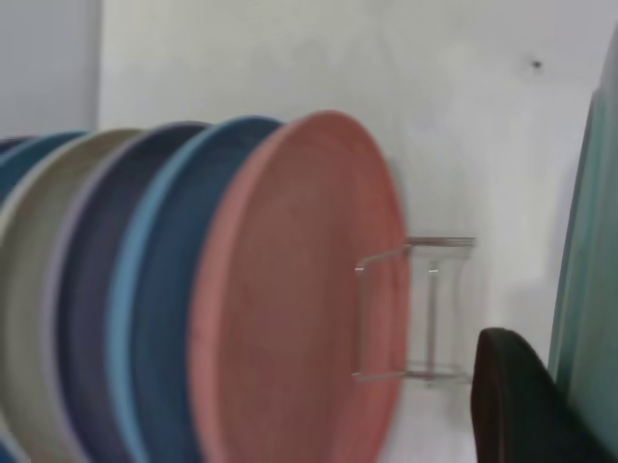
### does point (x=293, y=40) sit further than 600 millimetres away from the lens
no

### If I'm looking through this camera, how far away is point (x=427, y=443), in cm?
31.9 centimetres

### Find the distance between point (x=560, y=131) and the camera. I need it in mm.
302 millimetres

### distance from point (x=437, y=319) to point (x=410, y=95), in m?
0.131 metres

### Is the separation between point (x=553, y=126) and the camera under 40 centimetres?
yes

